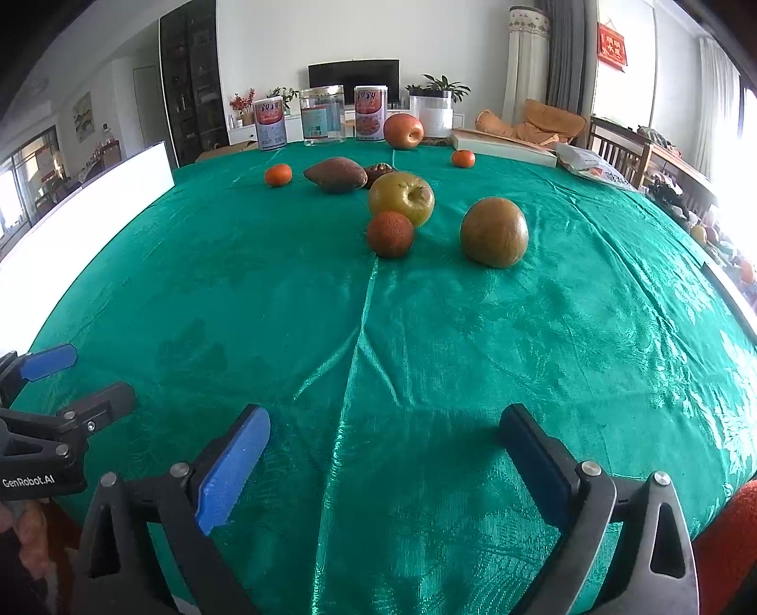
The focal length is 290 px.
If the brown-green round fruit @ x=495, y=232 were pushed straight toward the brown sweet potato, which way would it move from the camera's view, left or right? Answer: Left
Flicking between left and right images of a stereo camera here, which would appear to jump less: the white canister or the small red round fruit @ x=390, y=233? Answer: The white canister
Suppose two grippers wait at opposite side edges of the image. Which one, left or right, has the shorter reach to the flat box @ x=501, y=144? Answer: Right
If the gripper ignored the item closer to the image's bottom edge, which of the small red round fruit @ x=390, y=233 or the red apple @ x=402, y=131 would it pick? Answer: The red apple
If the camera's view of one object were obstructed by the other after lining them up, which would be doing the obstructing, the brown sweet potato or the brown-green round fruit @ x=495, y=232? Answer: The brown-green round fruit
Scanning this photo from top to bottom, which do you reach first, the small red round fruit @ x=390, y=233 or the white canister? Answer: The white canister
